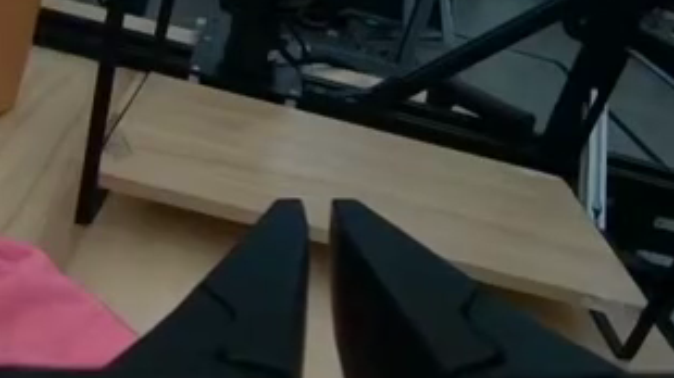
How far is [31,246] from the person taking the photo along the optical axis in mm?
424

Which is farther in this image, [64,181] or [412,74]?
[412,74]

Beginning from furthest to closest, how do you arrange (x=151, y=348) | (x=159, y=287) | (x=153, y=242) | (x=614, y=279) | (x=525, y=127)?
1. (x=525, y=127)
2. (x=614, y=279)
3. (x=153, y=242)
4. (x=159, y=287)
5. (x=151, y=348)

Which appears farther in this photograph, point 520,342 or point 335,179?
point 335,179

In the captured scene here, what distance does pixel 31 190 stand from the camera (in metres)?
0.490

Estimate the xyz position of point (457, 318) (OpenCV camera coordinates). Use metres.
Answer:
(0.011, 0.012, 0.072)

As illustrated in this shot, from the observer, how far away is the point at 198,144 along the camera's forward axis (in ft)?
1.761

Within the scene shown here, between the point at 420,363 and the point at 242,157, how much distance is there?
477 mm

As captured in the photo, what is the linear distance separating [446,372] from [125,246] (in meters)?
0.433

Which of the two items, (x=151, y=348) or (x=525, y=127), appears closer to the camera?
(x=151, y=348)

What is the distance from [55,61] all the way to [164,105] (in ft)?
0.649

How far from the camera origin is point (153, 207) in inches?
20.43

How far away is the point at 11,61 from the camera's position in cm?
55.0

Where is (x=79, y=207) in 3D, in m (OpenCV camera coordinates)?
(-0.176, 0.013, 0.468)

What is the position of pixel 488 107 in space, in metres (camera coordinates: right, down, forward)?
(0.178, -0.100, 0.862)

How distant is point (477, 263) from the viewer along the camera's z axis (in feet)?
1.674

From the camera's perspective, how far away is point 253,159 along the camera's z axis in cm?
54.2

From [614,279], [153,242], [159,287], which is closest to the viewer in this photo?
[159,287]

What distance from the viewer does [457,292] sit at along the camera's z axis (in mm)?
78

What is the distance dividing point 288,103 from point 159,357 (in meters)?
0.697

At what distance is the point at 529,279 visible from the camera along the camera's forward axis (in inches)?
20.26

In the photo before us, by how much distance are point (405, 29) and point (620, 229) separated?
6.569 ft

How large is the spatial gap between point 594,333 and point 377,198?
189mm
